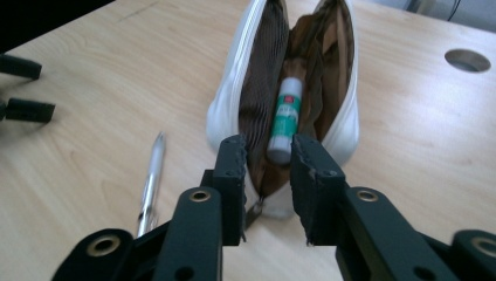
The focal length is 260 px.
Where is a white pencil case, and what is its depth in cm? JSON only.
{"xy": [257, 62], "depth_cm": 20.8}
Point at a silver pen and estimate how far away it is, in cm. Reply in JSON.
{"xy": [146, 219], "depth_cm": 21.0}
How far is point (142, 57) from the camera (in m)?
0.359
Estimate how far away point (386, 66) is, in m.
0.323
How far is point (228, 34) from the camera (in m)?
0.383
